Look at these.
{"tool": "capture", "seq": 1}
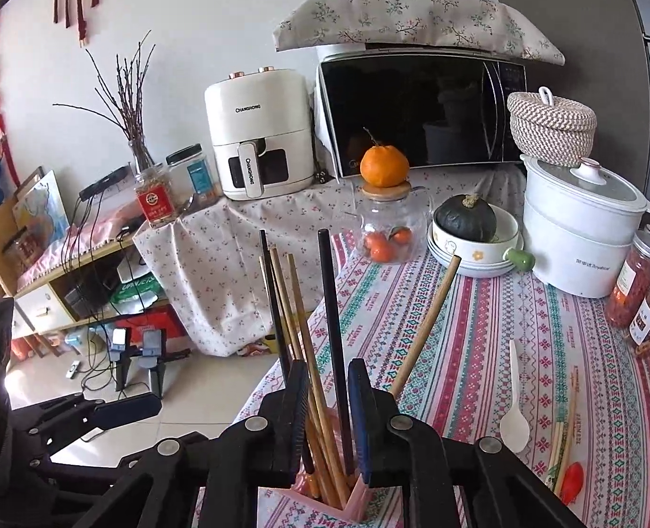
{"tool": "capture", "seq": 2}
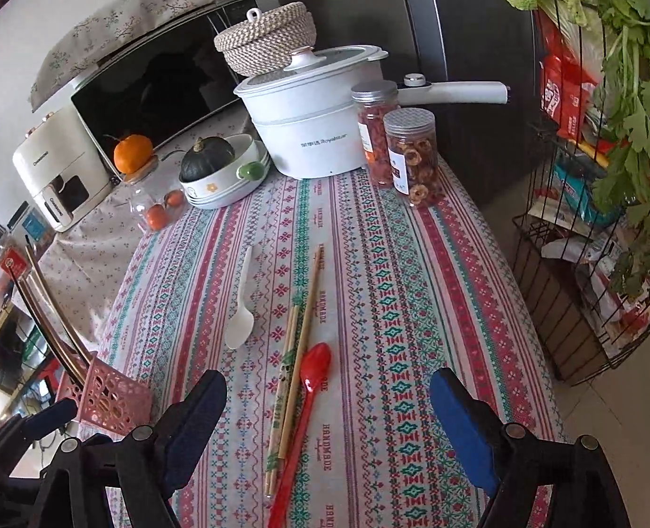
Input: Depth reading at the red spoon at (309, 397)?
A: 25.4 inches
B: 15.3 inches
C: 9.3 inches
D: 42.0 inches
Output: C
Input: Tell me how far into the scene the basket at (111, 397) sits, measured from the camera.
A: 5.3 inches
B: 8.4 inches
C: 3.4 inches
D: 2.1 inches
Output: B
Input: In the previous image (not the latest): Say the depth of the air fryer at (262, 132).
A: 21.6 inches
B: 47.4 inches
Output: A
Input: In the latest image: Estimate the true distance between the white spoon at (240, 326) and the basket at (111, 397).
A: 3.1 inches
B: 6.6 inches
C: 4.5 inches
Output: B
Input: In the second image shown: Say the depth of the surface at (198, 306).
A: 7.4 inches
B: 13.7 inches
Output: B
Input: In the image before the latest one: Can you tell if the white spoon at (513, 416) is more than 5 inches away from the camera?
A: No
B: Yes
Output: B
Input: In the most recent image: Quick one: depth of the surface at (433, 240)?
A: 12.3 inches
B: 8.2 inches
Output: A
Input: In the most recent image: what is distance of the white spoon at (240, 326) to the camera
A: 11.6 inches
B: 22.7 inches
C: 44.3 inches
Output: A
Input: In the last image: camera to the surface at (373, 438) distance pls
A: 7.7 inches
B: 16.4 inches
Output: A
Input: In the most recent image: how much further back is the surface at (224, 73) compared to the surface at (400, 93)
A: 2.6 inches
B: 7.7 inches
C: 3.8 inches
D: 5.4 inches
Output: D
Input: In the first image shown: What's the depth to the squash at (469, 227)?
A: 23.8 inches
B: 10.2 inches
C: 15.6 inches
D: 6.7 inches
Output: C
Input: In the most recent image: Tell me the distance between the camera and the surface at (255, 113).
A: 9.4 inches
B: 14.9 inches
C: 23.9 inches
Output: B
